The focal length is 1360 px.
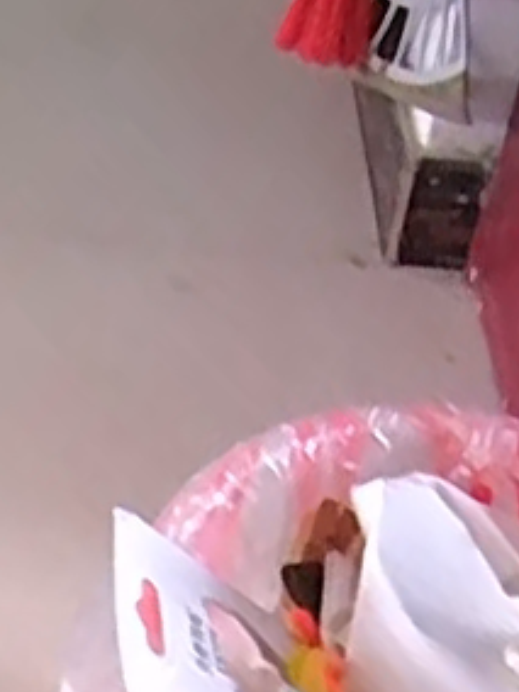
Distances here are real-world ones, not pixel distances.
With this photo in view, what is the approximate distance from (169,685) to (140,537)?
0.211 ft

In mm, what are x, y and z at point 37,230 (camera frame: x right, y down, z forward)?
(-167, -87, 1008)

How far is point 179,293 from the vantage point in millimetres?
1008

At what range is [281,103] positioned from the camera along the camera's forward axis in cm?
109.4

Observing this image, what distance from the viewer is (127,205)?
1.035m

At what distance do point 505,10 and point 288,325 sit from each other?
0.272 metres

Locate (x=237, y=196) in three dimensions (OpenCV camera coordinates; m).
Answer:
(-0.017, -0.117, 1.055)

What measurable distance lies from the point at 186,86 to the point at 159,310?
213 millimetres

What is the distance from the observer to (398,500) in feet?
1.755

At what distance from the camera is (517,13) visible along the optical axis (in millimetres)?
941

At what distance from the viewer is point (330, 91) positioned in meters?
1.125

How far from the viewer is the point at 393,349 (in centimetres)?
102.4

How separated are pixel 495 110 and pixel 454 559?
1.706 ft

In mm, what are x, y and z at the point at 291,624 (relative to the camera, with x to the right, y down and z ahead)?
(12, 111, 551)

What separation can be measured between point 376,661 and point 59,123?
68.0cm

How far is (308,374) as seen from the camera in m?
1.013

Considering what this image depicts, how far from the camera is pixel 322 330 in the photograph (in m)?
1.030

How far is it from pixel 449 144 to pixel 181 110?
8.97 inches
